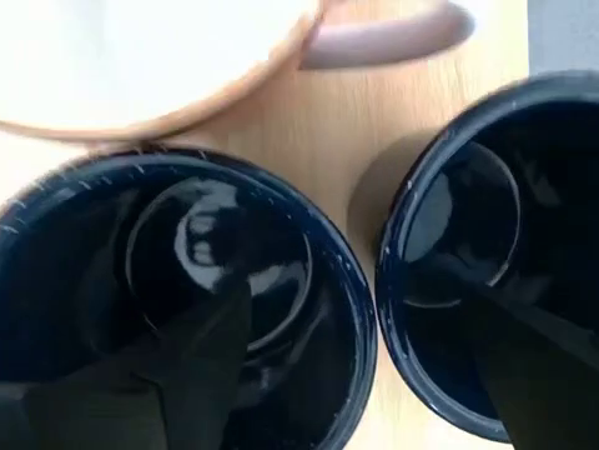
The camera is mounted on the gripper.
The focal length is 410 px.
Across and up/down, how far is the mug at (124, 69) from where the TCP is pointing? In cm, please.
4.2 left and 5.7 up
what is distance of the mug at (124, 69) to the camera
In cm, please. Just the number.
6.4
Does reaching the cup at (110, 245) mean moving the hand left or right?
left
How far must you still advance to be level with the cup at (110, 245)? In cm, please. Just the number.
5.4
